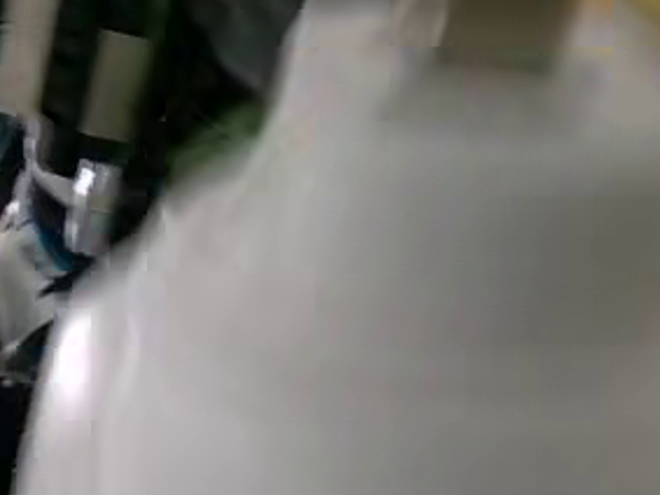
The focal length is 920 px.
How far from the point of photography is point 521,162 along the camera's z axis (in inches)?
3.24

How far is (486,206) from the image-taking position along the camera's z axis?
0.272ft

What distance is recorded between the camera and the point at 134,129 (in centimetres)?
18.1

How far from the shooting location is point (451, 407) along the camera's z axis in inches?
3.24

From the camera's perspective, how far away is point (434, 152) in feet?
0.271

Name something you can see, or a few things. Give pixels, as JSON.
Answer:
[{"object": "heater", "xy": [402, 447]}]
